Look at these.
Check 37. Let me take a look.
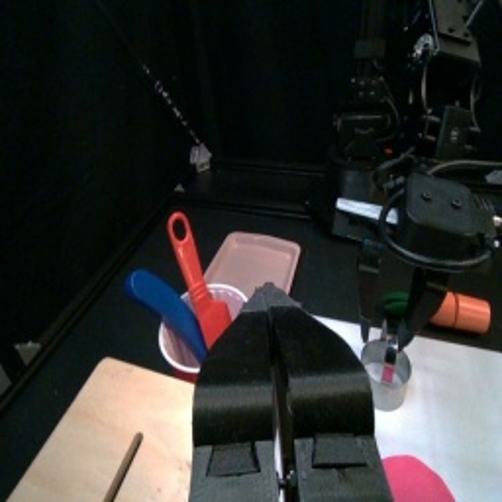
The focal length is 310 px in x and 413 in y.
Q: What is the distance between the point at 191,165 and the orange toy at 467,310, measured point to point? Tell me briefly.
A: Just about 66.4 cm.
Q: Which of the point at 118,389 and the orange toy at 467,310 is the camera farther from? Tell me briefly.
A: The orange toy at 467,310 is farther.
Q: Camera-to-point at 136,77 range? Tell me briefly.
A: Close to 61.6 cm.
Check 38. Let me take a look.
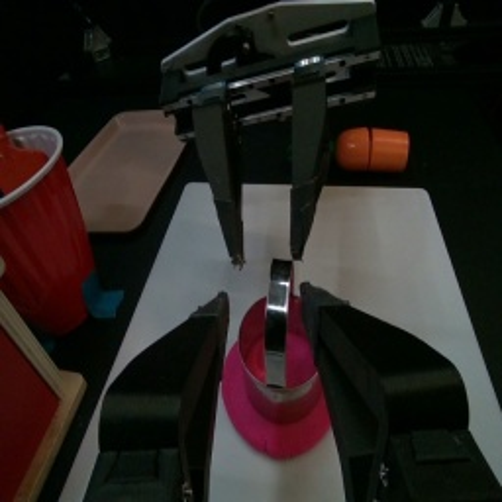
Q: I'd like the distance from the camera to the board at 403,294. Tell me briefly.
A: Around 25.6 cm.
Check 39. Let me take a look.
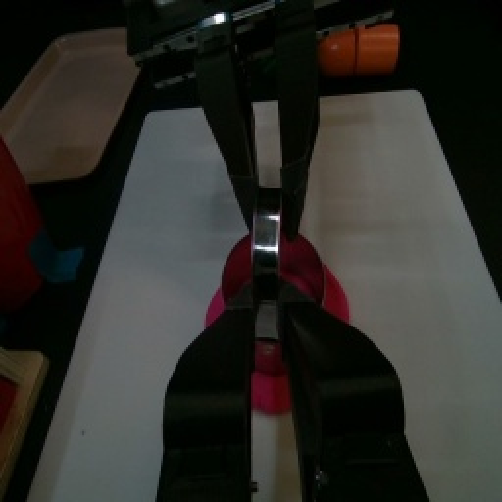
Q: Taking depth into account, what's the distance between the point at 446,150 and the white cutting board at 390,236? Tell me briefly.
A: I get 9.2 cm.
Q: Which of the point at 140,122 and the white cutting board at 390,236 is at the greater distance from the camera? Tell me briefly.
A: The point at 140,122 is farther.
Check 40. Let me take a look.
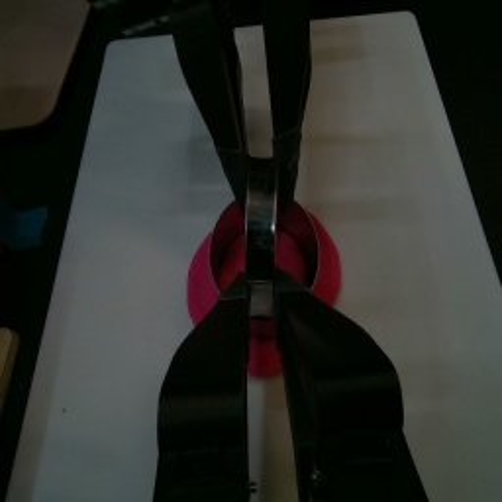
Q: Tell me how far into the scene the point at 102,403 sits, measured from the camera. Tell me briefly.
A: Depth: 15.5 cm.
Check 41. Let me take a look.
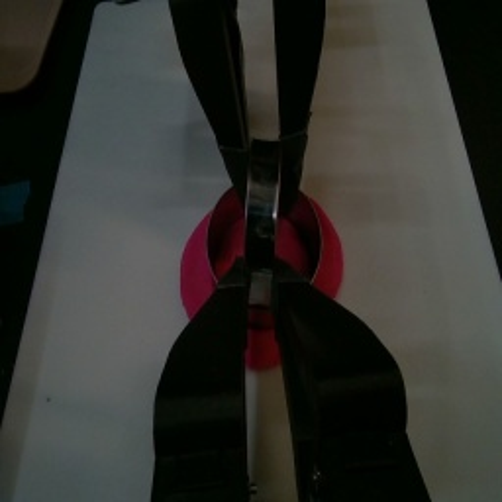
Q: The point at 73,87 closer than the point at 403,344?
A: nope
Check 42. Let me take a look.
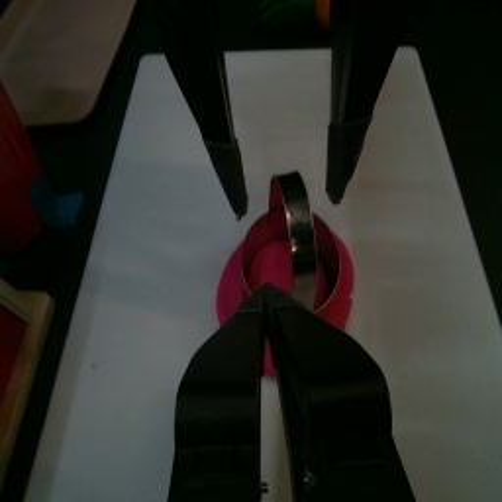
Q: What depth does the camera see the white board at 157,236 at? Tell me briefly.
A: The camera is 22.8 cm from the white board at 157,236.
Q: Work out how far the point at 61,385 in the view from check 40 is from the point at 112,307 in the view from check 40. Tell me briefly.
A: They're about 3.9 cm apart.
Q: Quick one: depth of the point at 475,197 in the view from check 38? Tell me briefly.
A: The depth is 32.1 cm.
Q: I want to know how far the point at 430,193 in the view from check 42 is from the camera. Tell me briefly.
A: Somewhere near 23.4 cm.
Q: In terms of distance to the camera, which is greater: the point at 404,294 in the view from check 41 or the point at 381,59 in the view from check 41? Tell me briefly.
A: Probably the point at 381,59 in the view from check 41.
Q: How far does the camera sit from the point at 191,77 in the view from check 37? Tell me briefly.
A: It's about 76.1 cm away.
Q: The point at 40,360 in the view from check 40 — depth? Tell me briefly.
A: It's about 16.5 cm away.
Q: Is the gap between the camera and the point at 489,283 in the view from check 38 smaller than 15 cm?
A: nope
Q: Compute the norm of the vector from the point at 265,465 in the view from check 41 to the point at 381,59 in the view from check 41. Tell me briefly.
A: It comes to 19.2 cm.
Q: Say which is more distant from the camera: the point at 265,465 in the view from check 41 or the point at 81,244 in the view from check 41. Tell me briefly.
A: the point at 81,244 in the view from check 41
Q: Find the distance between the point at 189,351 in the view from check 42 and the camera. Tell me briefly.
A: 19.6 cm from the camera.
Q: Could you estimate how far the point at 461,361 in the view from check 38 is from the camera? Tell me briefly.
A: 22.0 cm.
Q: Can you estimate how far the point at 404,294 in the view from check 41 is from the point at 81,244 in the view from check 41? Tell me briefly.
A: Approximately 17.8 cm.
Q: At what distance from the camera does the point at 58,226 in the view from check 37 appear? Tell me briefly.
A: Depth: 48.1 cm.
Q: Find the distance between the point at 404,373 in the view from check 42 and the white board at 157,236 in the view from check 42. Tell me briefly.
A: I'd say 18.1 cm.
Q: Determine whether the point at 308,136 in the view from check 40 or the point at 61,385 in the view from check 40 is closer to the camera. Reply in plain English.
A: Going with the point at 61,385 in the view from check 40.
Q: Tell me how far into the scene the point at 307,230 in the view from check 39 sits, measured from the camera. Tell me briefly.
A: Close to 23.1 cm.
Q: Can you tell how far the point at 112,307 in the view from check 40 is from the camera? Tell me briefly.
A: Roughly 16.9 cm from the viewpoint.
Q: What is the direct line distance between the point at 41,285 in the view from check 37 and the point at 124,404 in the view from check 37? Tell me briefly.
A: approx 29.7 cm
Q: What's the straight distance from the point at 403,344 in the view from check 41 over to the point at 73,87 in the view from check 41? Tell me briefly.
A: About 22.6 cm, straight-line.
